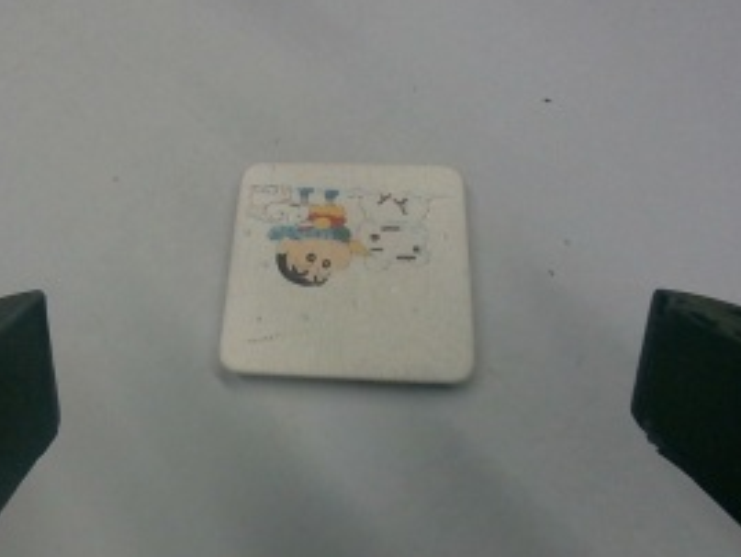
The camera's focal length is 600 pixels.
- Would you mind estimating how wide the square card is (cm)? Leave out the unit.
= 5.8
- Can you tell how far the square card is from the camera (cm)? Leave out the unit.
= 14.1
